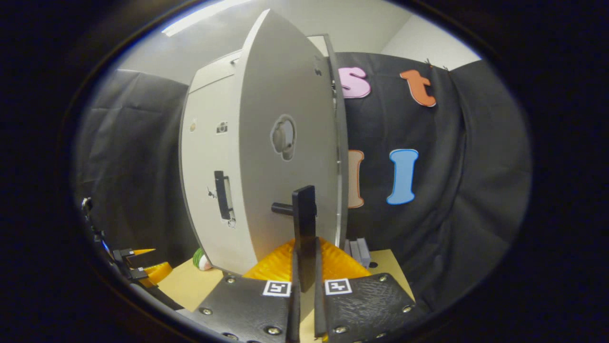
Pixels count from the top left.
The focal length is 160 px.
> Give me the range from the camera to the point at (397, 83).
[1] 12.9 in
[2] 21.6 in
[2]
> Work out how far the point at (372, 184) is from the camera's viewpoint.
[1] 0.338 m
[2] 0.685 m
[2]
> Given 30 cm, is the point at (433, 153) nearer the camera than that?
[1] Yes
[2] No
[2]
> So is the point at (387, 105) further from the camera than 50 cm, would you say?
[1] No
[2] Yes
[2]
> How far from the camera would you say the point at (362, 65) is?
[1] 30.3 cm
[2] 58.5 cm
[2]
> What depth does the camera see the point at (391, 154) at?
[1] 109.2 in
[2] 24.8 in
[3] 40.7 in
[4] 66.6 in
[2]
